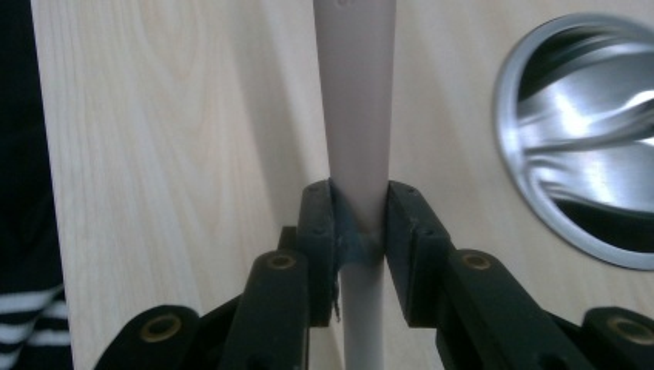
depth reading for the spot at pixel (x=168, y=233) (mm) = 149
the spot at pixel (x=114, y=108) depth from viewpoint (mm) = 157
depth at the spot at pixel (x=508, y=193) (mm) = 169
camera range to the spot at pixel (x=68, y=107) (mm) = 155
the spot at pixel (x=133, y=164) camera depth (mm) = 153
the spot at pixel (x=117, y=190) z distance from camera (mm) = 150
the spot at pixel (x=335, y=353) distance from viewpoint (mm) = 140
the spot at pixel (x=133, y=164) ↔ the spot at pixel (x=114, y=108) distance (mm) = 29
